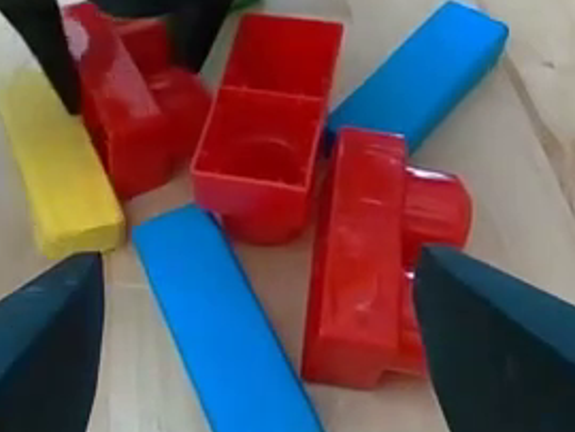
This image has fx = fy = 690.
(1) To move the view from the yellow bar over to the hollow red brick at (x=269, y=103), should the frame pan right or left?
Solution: right
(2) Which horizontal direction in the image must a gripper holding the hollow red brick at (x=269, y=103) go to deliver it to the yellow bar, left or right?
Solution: left
